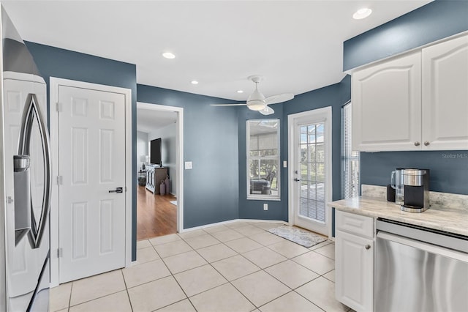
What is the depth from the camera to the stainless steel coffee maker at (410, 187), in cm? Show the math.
Edge pixels: (410, 168), (410, 212)
Real span across the line of sight ≈ 33.3 cm
Span in pixels = 212 − 168 = 44 px
Focal length ≈ 220 px
Distance = focal length × real span ÷ span in pixels = 220 × 33.3 ÷ 44 = 166.5 cm
